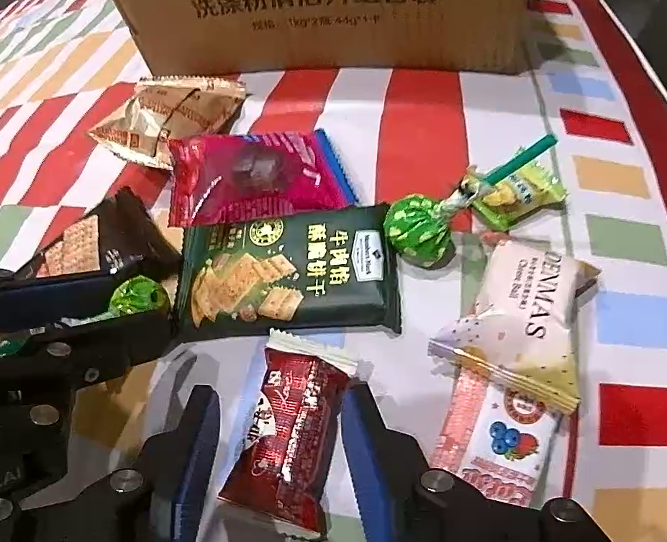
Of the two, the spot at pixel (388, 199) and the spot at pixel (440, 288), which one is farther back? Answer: spot at pixel (388, 199)
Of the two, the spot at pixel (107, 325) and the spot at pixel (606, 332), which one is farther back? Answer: spot at pixel (606, 332)
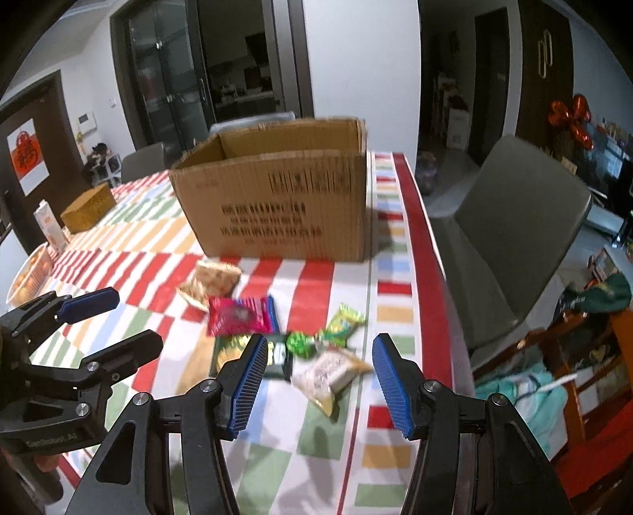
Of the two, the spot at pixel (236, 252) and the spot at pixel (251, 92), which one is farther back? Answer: spot at pixel (251, 92)
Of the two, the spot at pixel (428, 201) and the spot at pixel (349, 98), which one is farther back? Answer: spot at pixel (428, 201)
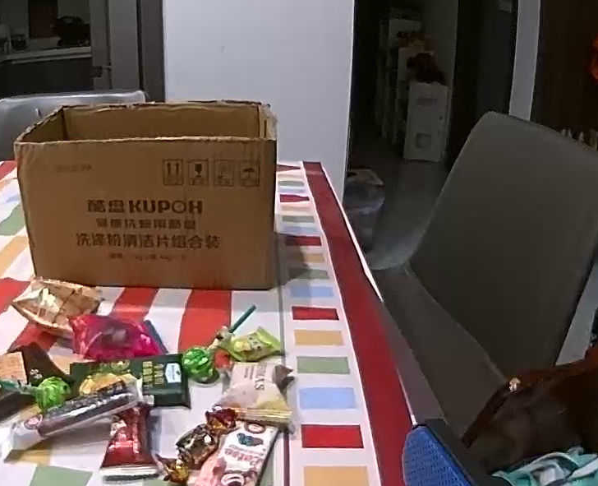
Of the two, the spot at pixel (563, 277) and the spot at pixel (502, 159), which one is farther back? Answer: spot at pixel (502, 159)
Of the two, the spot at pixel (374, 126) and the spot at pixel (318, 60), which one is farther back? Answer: spot at pixel (374, 126)
